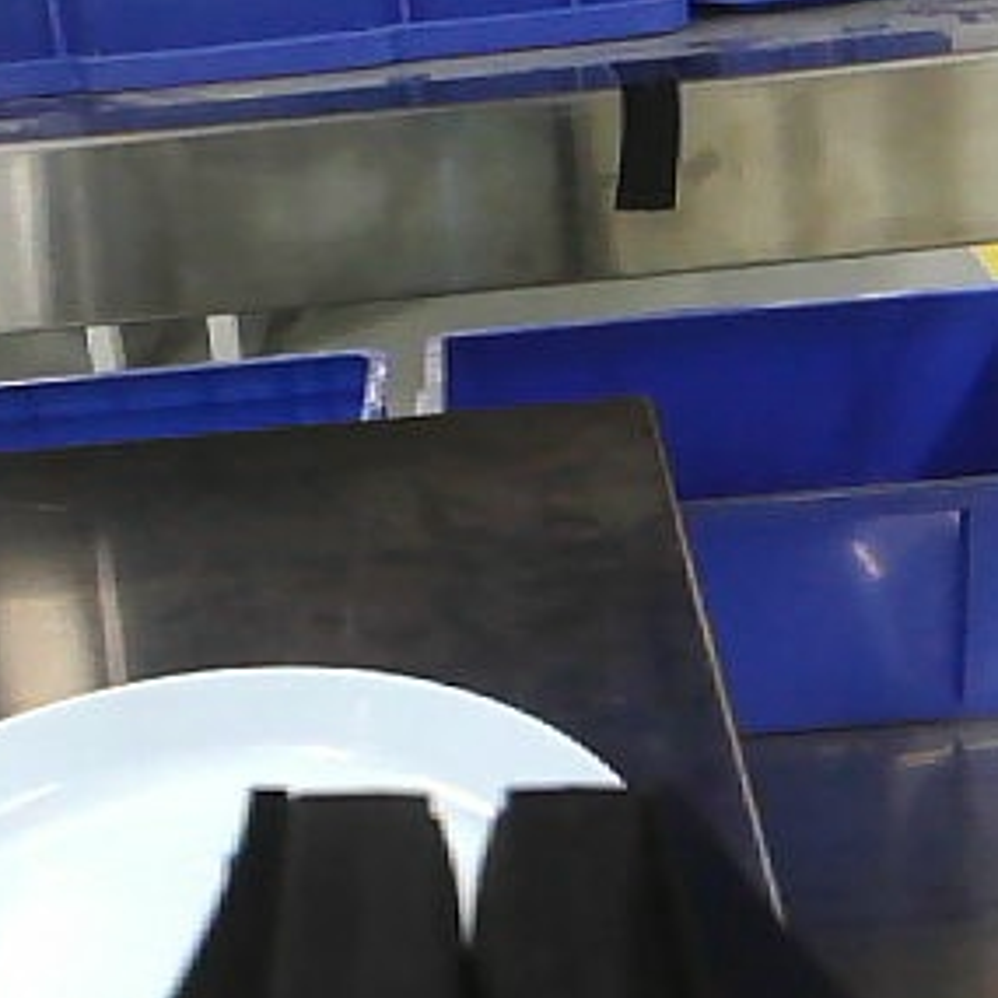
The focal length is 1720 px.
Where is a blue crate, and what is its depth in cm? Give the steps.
Position in the image: (915, 414)
Edges: (820, 301), (854, 723)
Size in the image = sqrt((854 - 820)**2 + (723 - 301)**2) = 423 px
True size ~ 27.3 cm
Depth = focal length * true size / size in the image = 1720 * 27.3 / 423 = 111.0 cm
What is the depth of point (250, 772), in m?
0.39
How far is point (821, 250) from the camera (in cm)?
53.5
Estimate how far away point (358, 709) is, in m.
0.38
